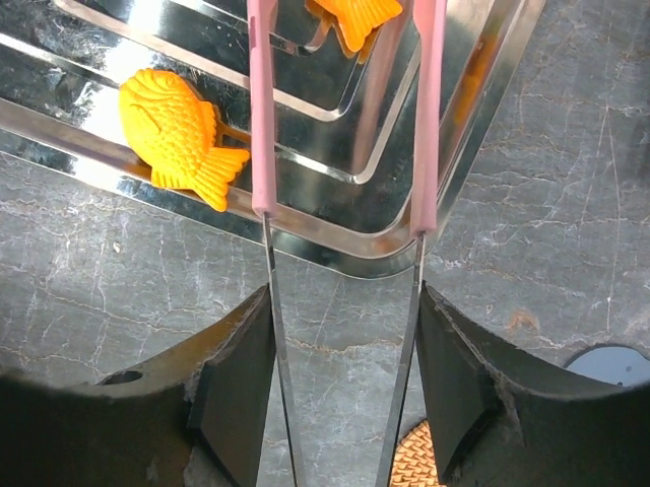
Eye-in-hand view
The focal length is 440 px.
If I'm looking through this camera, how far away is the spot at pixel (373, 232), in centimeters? 21.7 centimeters
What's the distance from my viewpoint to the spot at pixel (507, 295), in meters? 0.233 meters
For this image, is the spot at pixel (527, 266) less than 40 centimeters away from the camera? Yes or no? yes
